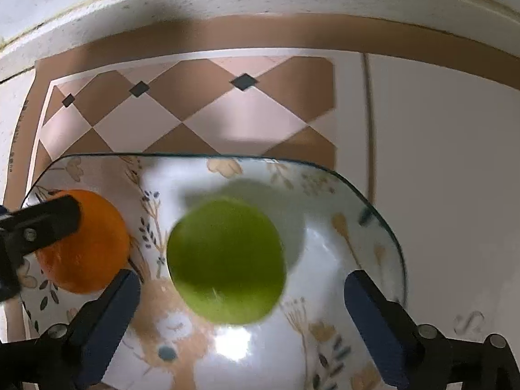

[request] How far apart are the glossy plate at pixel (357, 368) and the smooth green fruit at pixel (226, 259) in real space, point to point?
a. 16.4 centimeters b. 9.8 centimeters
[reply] b.
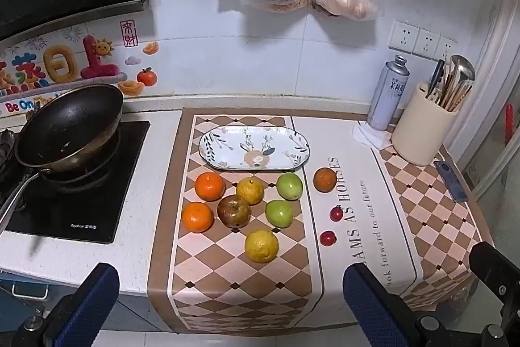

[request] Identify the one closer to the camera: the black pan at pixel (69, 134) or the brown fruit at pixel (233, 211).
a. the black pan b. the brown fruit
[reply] b.
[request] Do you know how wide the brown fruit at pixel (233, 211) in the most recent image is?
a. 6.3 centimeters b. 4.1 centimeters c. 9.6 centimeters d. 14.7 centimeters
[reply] a.
